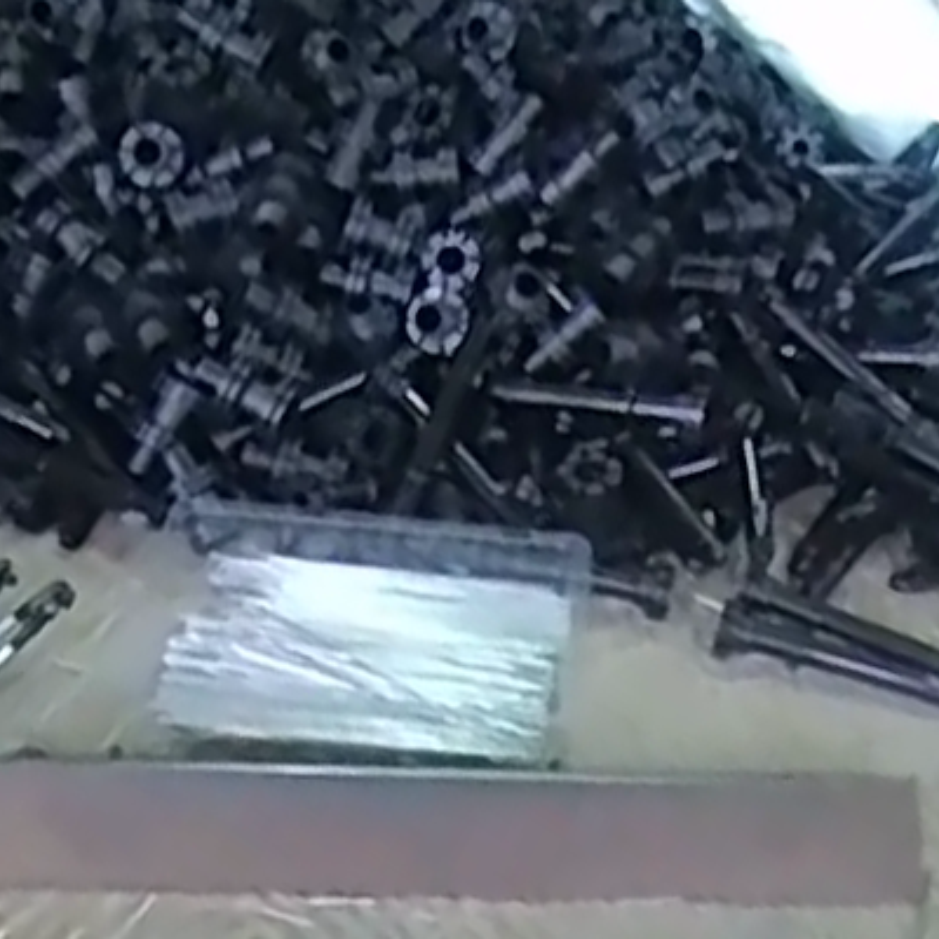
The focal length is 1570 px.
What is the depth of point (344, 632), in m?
0.519
